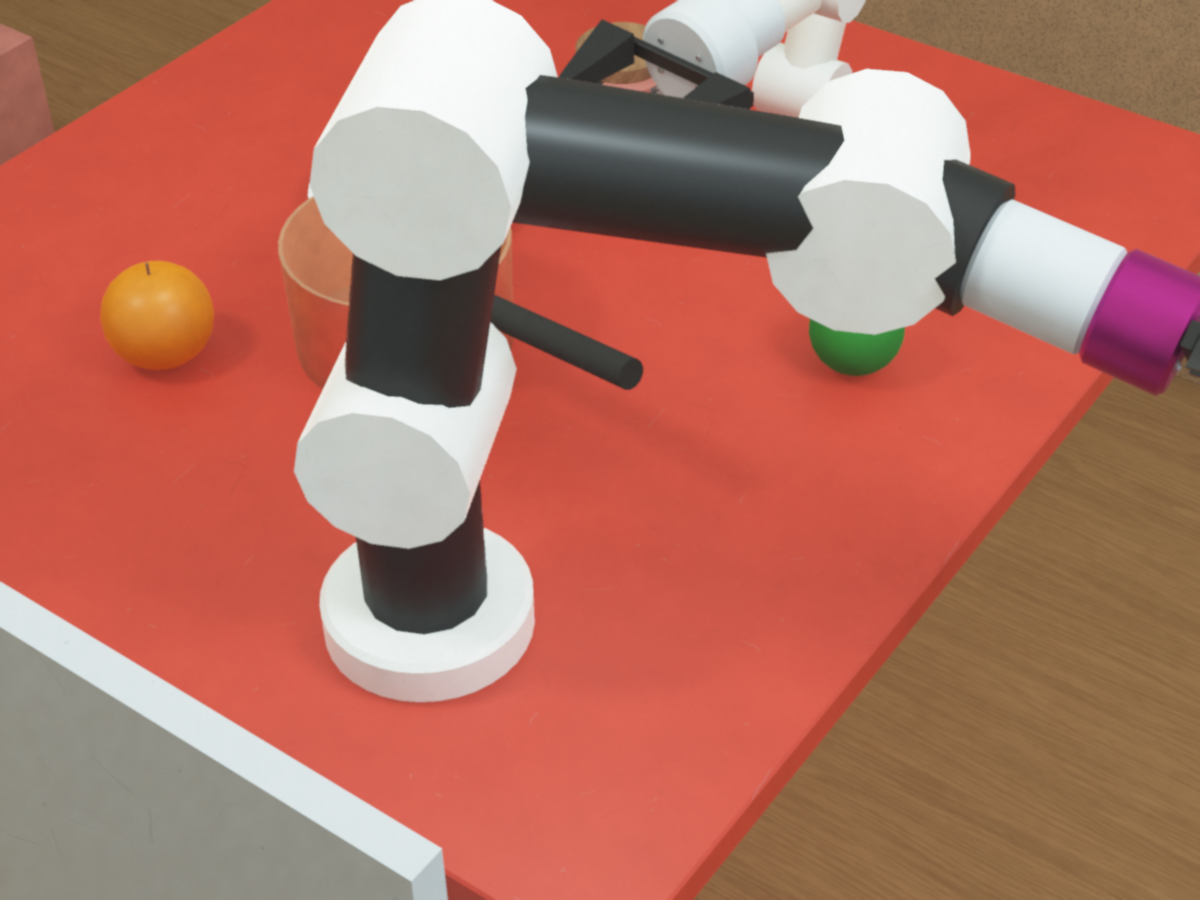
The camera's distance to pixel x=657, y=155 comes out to 3 ft.
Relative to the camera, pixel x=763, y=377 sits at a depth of 5 ft.
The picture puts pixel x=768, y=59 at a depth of 5 ft.
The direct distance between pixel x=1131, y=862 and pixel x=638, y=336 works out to 3 ft.
